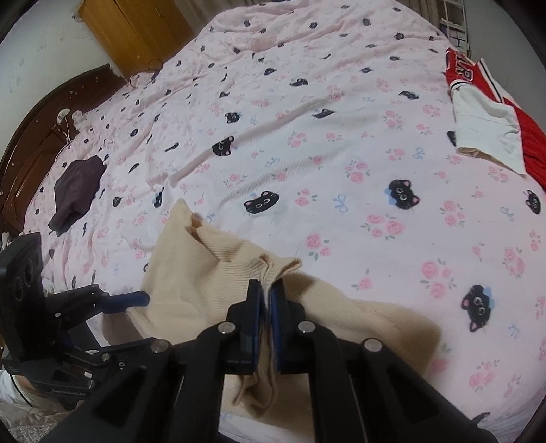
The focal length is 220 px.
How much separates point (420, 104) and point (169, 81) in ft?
2.850

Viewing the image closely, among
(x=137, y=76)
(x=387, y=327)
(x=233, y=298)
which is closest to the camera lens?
(x=387, y=327)

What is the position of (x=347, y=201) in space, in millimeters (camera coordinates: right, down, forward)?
(66, -18, 184)

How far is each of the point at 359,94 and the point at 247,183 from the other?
21.8cm

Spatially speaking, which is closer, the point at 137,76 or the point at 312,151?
the point at 312,151

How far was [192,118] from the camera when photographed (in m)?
0.407

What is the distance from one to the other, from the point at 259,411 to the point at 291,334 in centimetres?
8.9

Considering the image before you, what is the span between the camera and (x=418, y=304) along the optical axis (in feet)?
0.378

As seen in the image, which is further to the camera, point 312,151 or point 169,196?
point 169,196

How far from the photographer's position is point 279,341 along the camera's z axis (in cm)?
7.5

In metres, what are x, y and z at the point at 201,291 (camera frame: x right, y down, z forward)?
(-0.056, 0.056, 0.160)

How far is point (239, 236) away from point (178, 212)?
0.070 metres

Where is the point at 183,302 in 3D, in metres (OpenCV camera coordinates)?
(-0.077, 0.069, 0.166)

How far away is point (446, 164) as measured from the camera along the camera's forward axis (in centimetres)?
16.6

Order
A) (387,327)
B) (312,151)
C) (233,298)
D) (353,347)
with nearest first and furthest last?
(353,347) → (387,327) → (233,298) → (312,151)

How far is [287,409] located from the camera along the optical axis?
0.103 meters

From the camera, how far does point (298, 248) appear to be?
172 millimetres

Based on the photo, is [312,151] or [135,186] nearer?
[312,151]

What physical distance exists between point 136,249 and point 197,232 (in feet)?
0.365

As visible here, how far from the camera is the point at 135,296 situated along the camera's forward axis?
0.177 metres

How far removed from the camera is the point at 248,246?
0.168 meters

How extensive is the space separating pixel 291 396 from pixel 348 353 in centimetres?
7.6

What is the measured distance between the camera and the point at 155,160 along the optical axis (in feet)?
1.186
